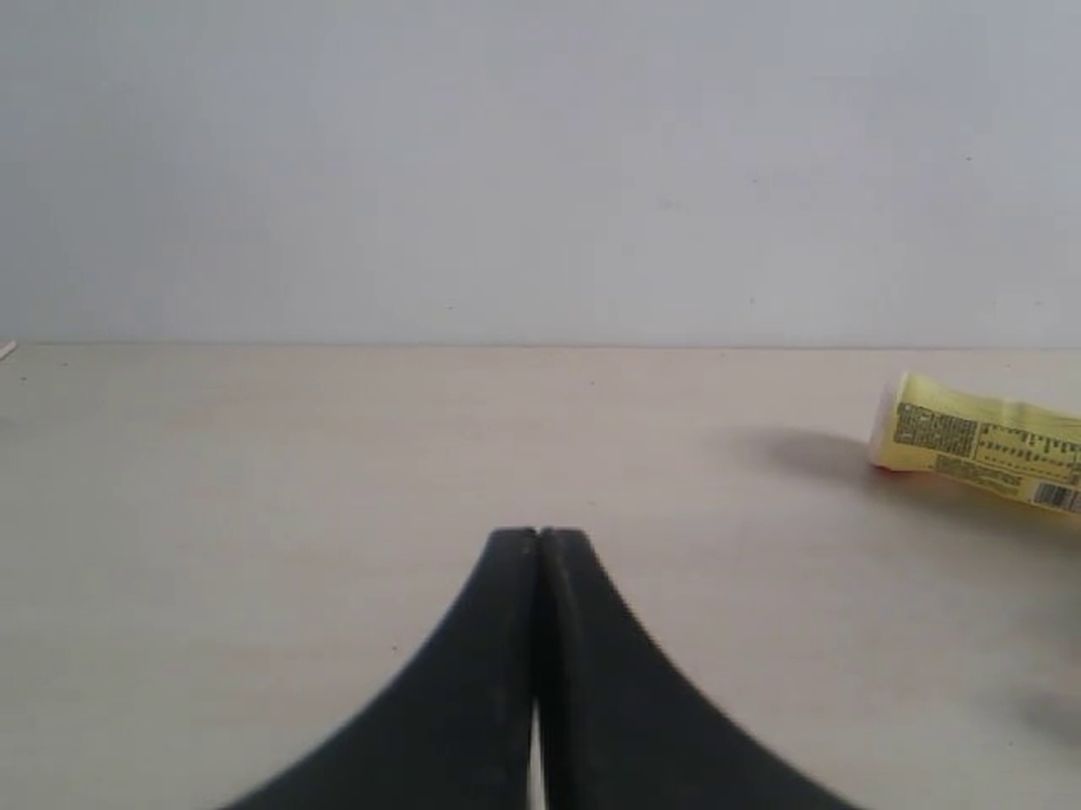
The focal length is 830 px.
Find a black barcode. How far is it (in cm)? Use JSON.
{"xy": [1056, 496], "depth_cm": 49.6}
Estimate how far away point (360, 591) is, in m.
0.434
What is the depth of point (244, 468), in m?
0.539
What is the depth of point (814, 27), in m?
0.604
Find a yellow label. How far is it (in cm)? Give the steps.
Position in the image: (1010, 448)
Opposite edges: (974, 485), (996, 398)
Span in the image = √((996 - 974)² + (485 - 398)²) = 90 px
Actual span ≈ 5.5 cm
Depth = focal length × actual span / span in the image = 830 × 5.5 / 90 = 50.7 cm
